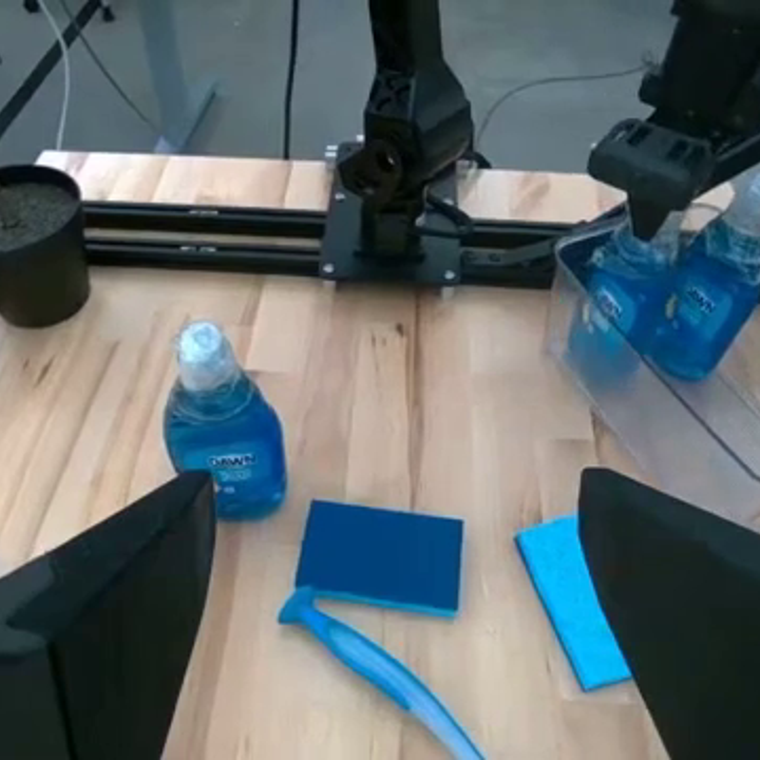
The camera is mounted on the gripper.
Treating the picture as a map oriented with north at the top, which is further south: the soap bottle at <628, 271> or the dark blue rectangular sponge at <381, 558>?
A. the dark blue rectangular sponge
B. the soap bottle
A
With scissors working up from the picture's bottom, which of the dark blue rectangular sponge or the soap bottle at <628, 271> do they reach first?
A. the dark blue rectangular sponge
B. the soap bottle
A
If a robot told to pick up whichever of the soap bottle at <628, 271> or the dark blue rectangular sponge is on the right grabbed the wrong one, which did it grab?
A. the soap bottle
B. the dark blue rectangular sponge
B
To shove the soap bottle at <628, 271> toward the middle of the image, which side of it do you press on, left or right?
A. left
B. right
B
